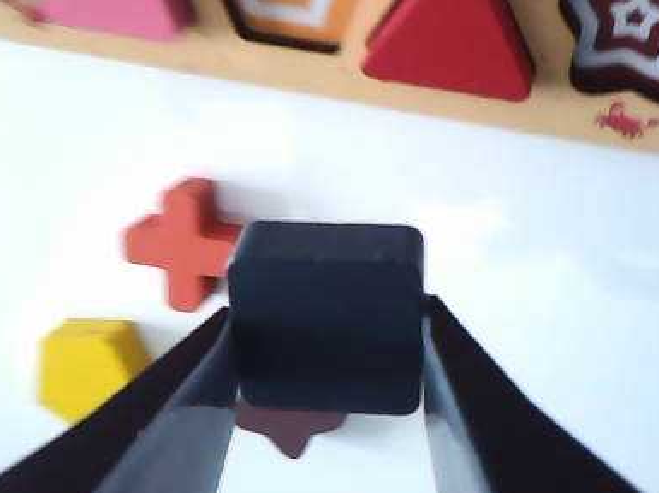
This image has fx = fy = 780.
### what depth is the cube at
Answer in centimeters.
11.9 cm

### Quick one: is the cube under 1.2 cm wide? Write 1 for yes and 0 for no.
0

